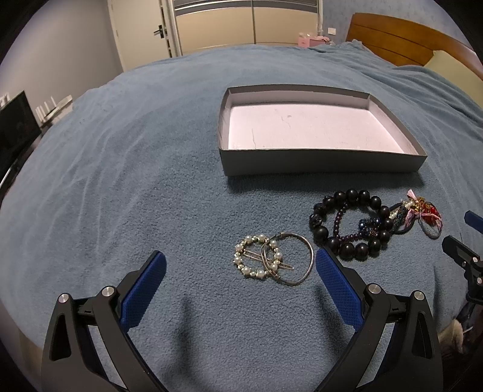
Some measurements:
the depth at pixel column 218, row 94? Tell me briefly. In this image, the depth of pixel column 218, row 94 is roughly 34.5 cm.
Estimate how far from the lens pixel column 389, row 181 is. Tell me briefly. Seen from the camera, pixel column 389, row 181 lies at a depth of 18.7 cm.
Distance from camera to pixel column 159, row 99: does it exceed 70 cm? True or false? false
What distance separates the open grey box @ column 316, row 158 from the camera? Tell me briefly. The range from the camera to the open grey box @ column 316, row 158 is 17.5 cm.
